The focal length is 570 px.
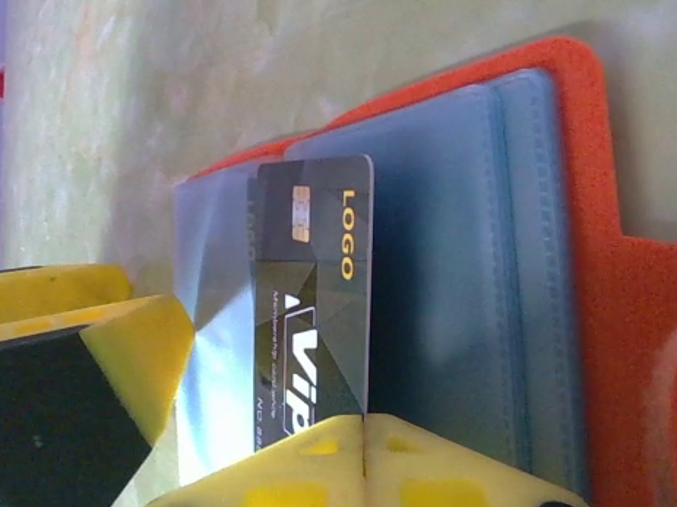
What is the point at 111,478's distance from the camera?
5.47 inches

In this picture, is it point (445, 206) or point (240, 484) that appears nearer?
point (240, 484)

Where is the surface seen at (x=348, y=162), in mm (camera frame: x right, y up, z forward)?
(2, 16, 99)

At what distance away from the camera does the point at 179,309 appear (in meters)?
0.17

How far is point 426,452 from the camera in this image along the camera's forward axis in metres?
0.08

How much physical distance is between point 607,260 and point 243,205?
0.09 m

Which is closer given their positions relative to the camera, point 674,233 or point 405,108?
point 674,233

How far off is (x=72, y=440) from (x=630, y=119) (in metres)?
0.13

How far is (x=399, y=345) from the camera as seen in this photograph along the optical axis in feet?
0.34

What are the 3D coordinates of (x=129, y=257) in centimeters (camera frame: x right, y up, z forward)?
(-8.8, -0.2, 24.2)

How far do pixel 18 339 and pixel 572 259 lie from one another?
0.12 m

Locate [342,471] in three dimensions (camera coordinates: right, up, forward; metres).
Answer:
(0.001, -0.028, 0.074)

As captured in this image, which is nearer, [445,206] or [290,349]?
[445,206]

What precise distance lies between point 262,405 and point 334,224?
4.9 cm

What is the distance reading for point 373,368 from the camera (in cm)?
11.1

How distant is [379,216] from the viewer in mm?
108

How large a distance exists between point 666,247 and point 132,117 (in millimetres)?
221

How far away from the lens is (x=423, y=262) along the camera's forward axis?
9.9 centimetres

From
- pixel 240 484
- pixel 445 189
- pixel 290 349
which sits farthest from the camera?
pixel 290 349

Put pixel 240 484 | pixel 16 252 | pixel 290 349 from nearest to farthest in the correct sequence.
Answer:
pixel 240 484
pixel 290 349
pixel 16 252

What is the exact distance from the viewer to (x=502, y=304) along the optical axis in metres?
0.09

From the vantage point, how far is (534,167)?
0.08 metres

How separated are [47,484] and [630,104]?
0.14m
